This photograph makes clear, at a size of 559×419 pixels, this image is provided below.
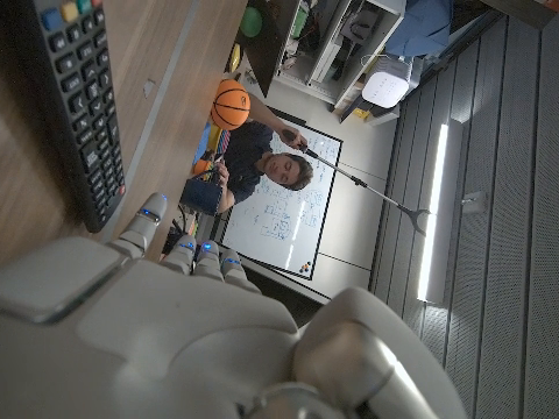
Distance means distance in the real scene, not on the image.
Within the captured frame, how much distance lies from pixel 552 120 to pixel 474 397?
4.638 ft

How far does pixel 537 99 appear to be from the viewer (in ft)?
5.198

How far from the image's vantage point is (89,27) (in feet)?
0.371

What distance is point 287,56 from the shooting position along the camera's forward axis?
2.297 metres

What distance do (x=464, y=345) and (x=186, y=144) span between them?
1827mm

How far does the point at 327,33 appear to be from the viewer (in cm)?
208.1

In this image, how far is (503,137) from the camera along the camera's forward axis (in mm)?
1705

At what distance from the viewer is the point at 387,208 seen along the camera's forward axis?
2619mm

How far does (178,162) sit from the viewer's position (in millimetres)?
413

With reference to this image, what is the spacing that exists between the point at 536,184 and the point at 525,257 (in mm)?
370

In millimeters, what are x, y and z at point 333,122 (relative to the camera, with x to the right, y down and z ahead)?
(545, -821, 2705)

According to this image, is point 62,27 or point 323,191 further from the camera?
point 323,191

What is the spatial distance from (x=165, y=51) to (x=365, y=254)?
8.406ft

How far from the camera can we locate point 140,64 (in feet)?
0.695

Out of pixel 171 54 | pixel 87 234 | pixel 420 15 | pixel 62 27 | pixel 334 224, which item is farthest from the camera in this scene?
pixel 334 224

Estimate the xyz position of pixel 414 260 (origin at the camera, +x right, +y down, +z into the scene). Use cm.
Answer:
(105.1, 37.0, 209.5)

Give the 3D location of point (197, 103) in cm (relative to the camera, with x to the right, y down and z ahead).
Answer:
(-13.8, -16.4, 42.5)

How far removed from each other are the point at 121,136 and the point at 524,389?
1.784 m

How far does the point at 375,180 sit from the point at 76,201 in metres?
2.819

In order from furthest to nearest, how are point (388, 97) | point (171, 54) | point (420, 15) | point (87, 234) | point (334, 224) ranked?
point (334, 224)
point (388, 97)
point (420, 15)
point (171, 54)
point (87, 234)

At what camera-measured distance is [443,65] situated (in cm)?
247.8

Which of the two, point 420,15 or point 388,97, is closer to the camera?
point 420,15
